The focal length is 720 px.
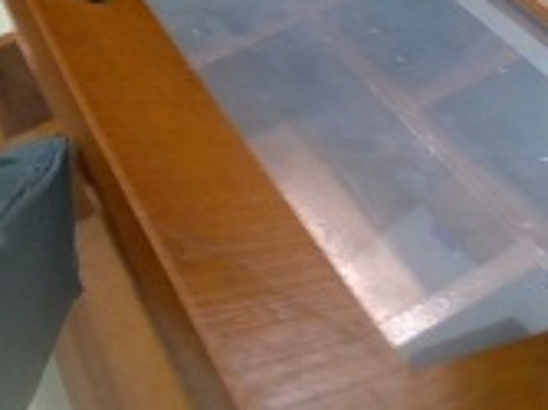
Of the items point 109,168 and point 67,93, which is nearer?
point 109,168

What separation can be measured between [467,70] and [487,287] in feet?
0.333

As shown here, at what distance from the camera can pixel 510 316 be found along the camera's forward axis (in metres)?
0.133

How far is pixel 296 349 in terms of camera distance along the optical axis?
0.352 ft

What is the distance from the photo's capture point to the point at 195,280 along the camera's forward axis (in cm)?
10.9

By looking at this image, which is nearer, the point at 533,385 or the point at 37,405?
the point at 533,385

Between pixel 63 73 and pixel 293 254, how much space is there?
5.5cm

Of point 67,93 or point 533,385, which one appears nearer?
point 533,385

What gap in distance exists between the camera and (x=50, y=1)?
14.5 centimetres

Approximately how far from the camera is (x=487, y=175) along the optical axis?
18.3 centimetres

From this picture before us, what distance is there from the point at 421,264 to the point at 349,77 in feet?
0.242

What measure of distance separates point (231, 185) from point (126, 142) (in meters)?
0.020

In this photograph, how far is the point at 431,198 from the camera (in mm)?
170

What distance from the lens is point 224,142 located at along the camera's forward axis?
135 mm

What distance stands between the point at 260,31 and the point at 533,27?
4.61 inches

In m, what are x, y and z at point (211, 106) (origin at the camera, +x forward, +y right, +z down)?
(0.142, -0.013, -0.020)

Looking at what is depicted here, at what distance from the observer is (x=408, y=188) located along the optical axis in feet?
0.557

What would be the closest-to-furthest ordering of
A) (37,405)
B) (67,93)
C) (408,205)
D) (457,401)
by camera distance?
(457,401), (67,93), (408,205), (37,405)

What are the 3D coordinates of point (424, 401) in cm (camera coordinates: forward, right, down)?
(10.4, 2.1, 2.7)

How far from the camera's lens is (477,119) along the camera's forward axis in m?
0.202

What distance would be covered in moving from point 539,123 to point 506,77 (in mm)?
23

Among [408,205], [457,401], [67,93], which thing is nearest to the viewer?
[457,401]

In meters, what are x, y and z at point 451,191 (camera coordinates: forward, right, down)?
(0.173, 0.042, -0.003)
